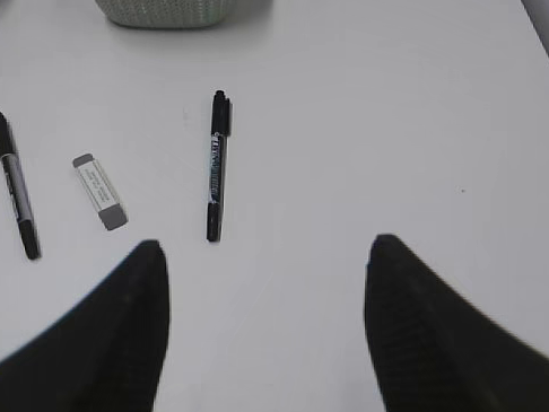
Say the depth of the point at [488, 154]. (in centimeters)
The point at [488, 154] sits about 42.6 centimeters away.
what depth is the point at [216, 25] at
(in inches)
About 20.0 inches.
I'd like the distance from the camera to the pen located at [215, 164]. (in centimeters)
The depth is 40.7 centimeters.
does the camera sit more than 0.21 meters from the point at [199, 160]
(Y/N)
Y
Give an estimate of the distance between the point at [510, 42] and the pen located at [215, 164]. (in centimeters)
Roughly 30.0 centimeters in a straight line.
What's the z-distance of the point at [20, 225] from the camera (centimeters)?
37.6 centimeters from the camera.
